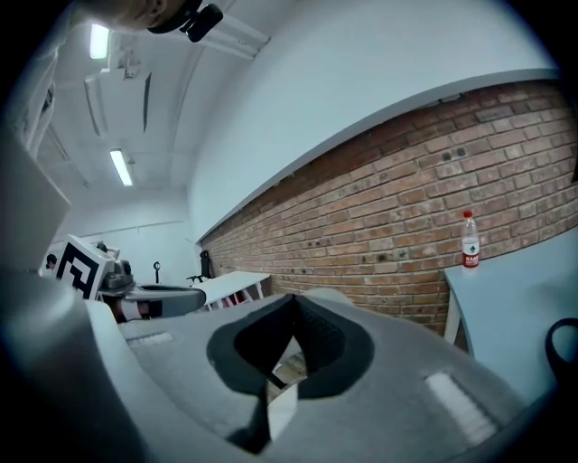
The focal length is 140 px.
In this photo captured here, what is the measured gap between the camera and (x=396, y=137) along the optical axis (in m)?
0.441

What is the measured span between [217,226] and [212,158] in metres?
0.967

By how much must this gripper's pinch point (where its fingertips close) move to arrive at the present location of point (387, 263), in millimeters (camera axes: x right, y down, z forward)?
(466, 119, 444)

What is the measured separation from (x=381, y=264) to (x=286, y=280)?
2.356ft

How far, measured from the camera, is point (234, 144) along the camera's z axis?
108.2 cm

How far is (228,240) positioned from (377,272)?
174.0cm

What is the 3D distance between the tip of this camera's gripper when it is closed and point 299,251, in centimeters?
82.9

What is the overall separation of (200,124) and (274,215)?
7.136 feet

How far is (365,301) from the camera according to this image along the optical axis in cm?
63.7

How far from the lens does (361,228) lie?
24.53 inches

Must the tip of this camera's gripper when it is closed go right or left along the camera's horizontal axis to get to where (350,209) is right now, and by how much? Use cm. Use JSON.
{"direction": "right", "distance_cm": 31.0}

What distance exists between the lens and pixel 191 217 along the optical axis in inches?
118.54

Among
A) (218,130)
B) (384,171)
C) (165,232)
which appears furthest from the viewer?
(165,232)

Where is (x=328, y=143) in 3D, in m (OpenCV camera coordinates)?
(0.176, -0.389, 0.563)

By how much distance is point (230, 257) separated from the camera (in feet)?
5.998

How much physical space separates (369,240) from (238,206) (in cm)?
109.8

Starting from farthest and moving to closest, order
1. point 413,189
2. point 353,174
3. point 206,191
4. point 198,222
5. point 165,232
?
1. point 165,232
2. point 198,222
3. point 206,191
4. point 353,174
5. point 413,189

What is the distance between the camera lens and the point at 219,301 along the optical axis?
852 mm

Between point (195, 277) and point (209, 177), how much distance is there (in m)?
2.113

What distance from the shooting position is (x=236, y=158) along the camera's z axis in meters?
1.083

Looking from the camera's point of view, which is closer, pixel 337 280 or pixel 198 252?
pixel 337 280

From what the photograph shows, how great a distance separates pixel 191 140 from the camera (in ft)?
6.335

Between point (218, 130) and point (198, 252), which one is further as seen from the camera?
point (198, 252)

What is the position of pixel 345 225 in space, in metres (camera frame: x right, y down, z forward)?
(0.286, -0.008, 0.678)

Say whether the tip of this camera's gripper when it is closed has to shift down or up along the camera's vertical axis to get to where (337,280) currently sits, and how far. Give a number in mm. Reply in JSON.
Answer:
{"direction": "down", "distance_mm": 263}

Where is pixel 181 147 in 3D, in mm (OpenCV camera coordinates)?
(-2095, -1519, 1976)
